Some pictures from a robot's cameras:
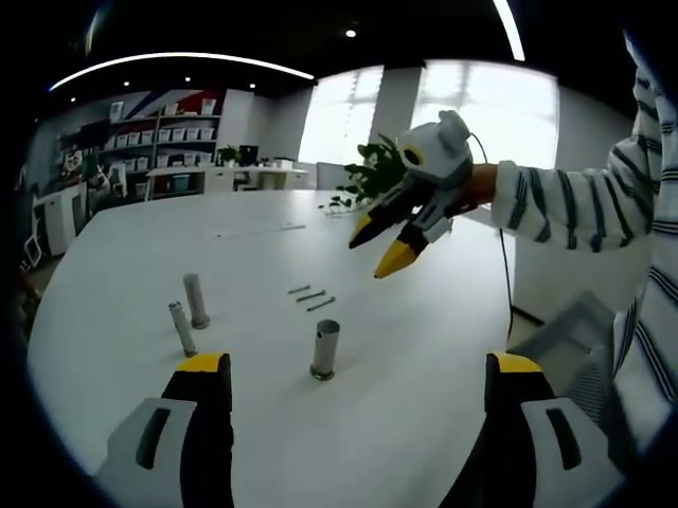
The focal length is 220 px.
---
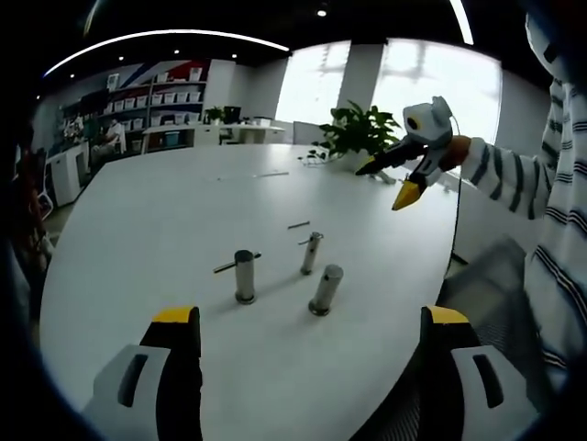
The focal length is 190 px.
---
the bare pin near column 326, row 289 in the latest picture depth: 7.5 inches.
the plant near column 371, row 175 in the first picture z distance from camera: 33.5 inches.
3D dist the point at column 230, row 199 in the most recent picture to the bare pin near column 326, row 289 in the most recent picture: 12.7 inches.
